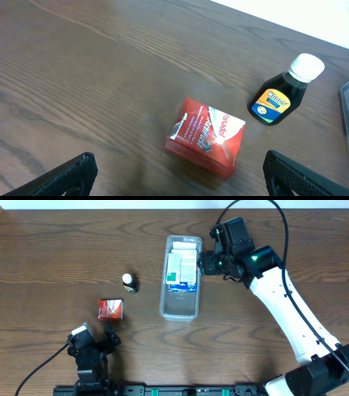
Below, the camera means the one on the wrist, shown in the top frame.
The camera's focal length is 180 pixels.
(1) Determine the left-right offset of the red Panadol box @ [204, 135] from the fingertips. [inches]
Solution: 1.3 inches right
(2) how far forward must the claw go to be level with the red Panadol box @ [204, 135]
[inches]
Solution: 3.7 inches
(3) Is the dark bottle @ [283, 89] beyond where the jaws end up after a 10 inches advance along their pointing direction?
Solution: No
